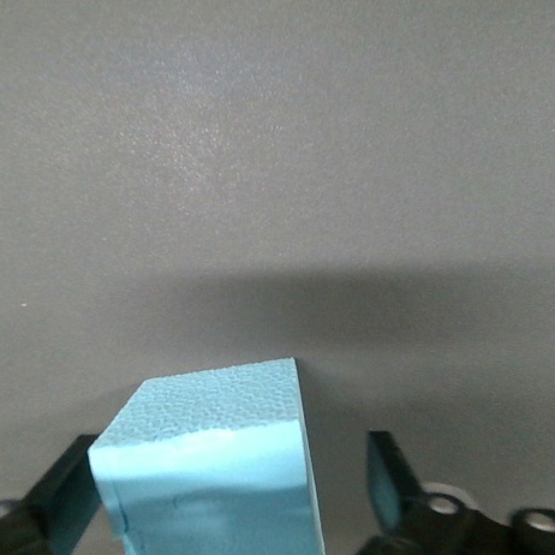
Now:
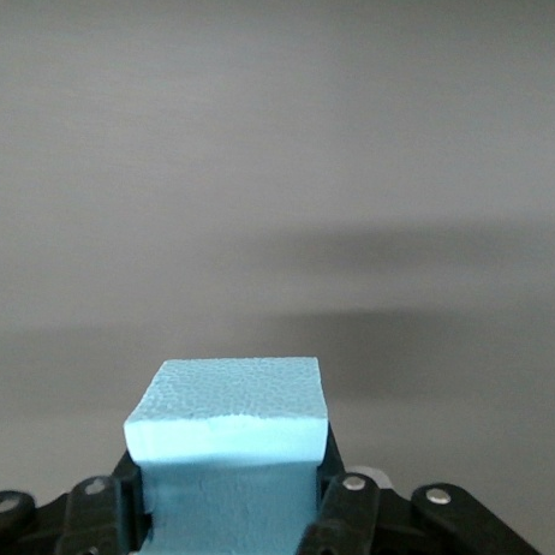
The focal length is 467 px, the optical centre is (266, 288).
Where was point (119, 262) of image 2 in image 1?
[388, 257]
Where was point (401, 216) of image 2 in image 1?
out of view
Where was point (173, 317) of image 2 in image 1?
[487, 364]
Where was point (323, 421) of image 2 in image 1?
moved
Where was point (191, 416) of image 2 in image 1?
moved
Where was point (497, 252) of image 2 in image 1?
out of view
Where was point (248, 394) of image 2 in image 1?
moved
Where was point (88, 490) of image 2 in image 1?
on the gripper
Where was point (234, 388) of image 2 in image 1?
moved
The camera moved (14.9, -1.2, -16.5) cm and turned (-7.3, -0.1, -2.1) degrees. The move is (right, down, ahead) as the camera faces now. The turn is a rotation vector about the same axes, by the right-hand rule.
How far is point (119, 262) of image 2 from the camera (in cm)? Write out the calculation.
Match in image 1: (388, 257)
Lens distortion: small
With the camera's turn undone = (388, 257) rotated by (7.3, 0.1, 2.1) degrees = (393, 201)
Disparity in x = 393 − 119 = 274 px
Pixels from centre = 393 − 266 = 127 px
Depth = (focal length × move right − pixels from centre × move ahead) / disparity = (467 × 14.9 − 127 × (-16.5)) / 274 = (6958.3 − (-2095.5)) / 274 = 9053.8 / 274 = 33.0 cm
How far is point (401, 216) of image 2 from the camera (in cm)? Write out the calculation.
Match in image 1: out of view, so can't triangulate
Estimated depth ≈ 31.7 cm
